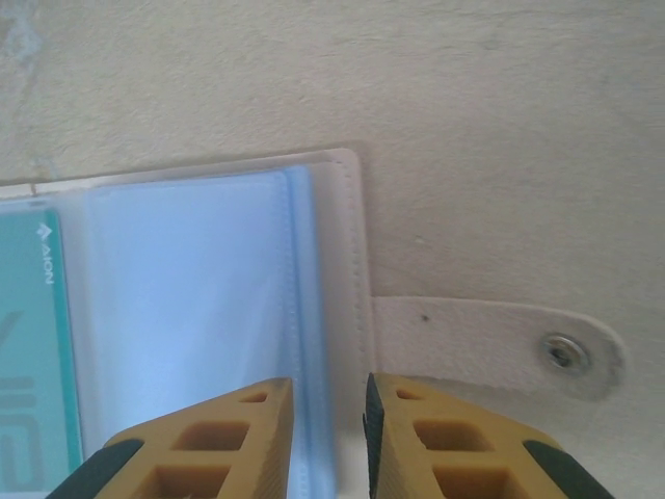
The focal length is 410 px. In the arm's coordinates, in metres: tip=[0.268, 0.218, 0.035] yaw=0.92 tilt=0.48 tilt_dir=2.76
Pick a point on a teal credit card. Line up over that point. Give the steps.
Teal credit card: at (40, 436)
Where the gripper would land: (343, 367)
Error right in the image ≈ -0.097 m
Error up in the image ≈ -0.026 m
Image right, in the arm's axes = (cos(yaw), sin(yaw)) = (cos(0.92), sin(0.92)) = (0.606, 0.796)
Image up, in the arm's axes = (-sin(yaw), cos(yaw)) = (-0.796, 0.606)
Move = error right * image right + error up * image up = -0.097 * (0.606, 0.796) + (-0.026) * (-0.796, 0.606) = (-0.038, -0.093) m
New position = tip + move = (0.268, 0.218) + (-0.038, -0.093) = (0.230, 0.125) m
Distance to move = sqrt((-0.038)^2 + (-0.093)^2) = 0.100 m
Lined up before the move (within 0.02 m)? 0.100 >= 0.02, so no
